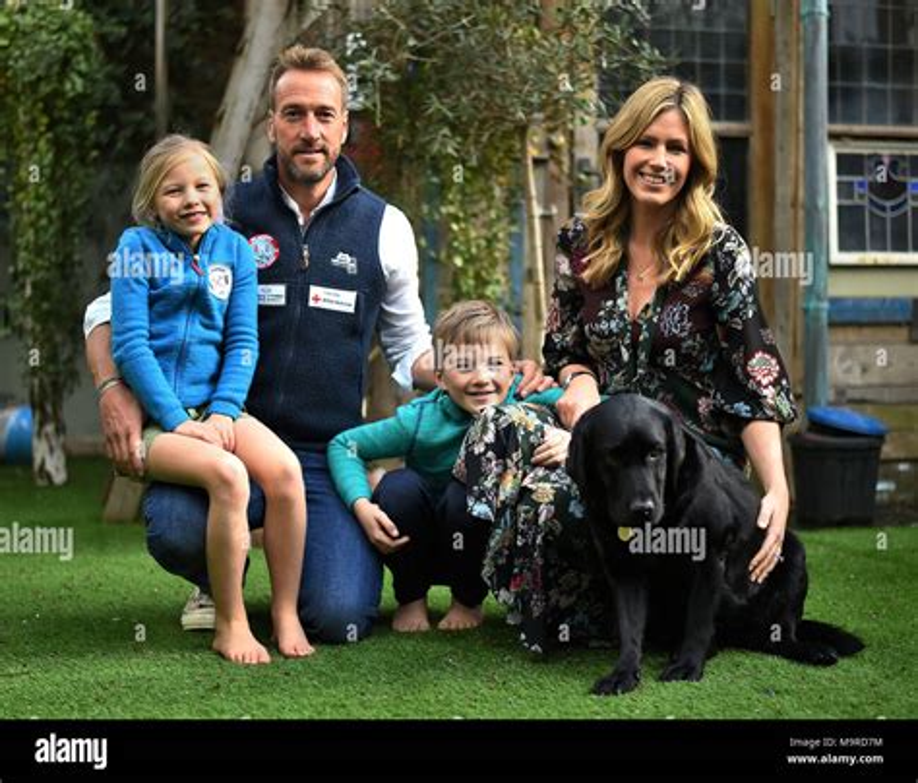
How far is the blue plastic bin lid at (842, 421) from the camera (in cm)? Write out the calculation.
Edges: (806, 415), (887, 428)
Real size ≈ 35.4 cm
Size in pixels = sqrt((887 - 806)^2 + (428 - 415)^2) = 82 px
Focal length ≈ 1470 px
Depth = focal length * real size / size in pixels = 1470 * 35.4 / 82 = 634.6 cm
